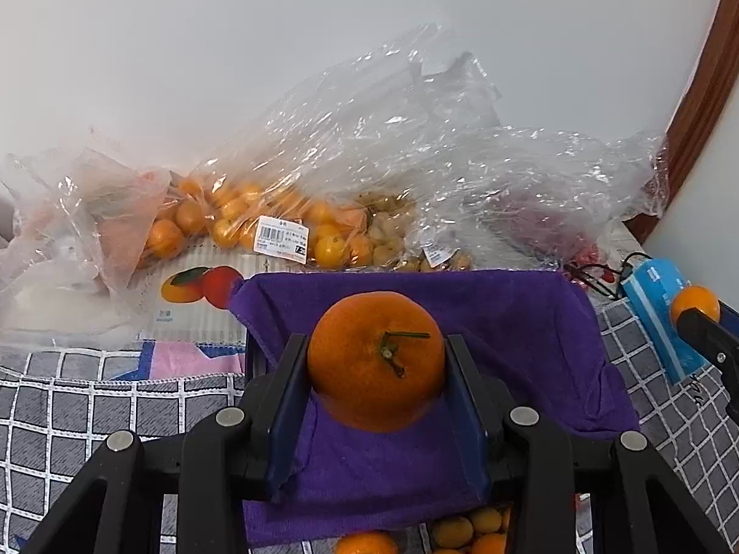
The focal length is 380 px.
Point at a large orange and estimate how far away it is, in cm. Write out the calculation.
Position in the image: (376, 347)
Endpoints: (307, 361), (443, 361)
Span in pixels = 443 - 307 = 136 px
Physical span ≈ 3.7 cm
Distance = focal length · physical span / span in pixels = 380 · 3.7 / 136 = 10.3 cm
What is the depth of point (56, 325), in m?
0.253
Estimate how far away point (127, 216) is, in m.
0.267
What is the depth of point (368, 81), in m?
0.290
